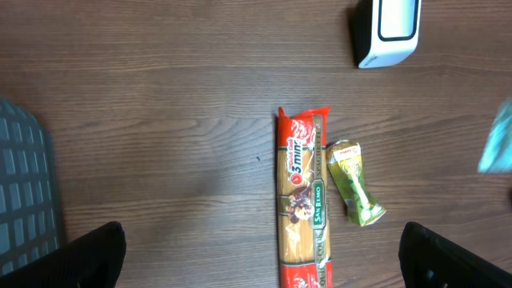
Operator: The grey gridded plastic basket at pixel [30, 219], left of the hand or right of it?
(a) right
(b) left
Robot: b
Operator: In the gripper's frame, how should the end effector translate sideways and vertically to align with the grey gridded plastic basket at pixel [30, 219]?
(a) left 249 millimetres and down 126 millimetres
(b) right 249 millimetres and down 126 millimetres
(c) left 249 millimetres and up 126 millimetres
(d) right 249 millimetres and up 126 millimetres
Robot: a
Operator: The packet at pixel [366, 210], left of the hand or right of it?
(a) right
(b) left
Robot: a
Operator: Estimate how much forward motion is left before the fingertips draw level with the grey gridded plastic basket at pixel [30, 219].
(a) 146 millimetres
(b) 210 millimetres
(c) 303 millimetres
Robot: a
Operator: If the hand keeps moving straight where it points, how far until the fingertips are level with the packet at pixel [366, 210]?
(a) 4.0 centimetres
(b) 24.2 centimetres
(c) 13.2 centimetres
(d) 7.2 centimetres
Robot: b
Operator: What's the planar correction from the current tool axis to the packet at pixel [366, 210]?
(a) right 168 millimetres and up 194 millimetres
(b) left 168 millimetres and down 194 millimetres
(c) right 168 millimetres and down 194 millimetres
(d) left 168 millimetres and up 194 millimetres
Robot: c
